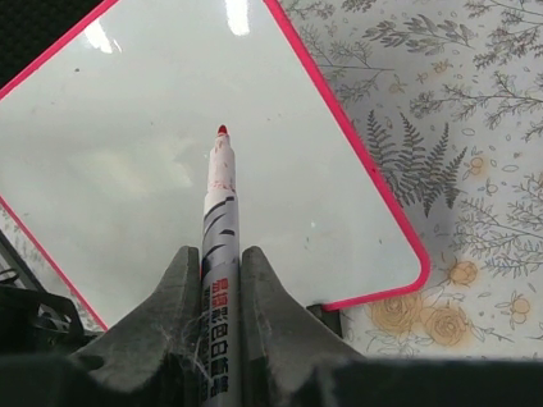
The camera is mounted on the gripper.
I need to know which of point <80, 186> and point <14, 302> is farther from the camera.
point <80, 186>
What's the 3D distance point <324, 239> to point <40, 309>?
20.2 centimetres
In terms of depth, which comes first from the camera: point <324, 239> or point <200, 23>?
point <200, 23>
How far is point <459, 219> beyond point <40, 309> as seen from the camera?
7.3 centimetres
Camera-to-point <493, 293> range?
39.4 centimetres
